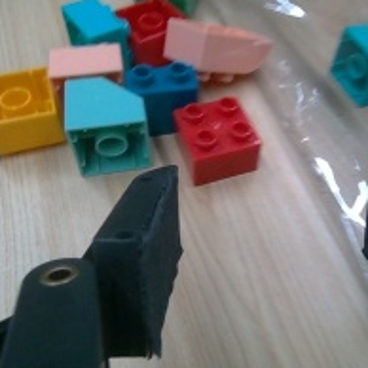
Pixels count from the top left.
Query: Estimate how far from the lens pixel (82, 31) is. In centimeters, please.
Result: 20.2 cm
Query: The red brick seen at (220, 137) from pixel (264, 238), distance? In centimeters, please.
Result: 4.7 cm
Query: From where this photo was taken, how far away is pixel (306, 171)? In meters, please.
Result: 0.191 m
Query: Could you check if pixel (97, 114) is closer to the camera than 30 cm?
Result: yes
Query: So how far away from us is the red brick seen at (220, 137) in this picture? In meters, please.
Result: 0.179 m
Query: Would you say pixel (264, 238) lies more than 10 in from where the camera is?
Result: no
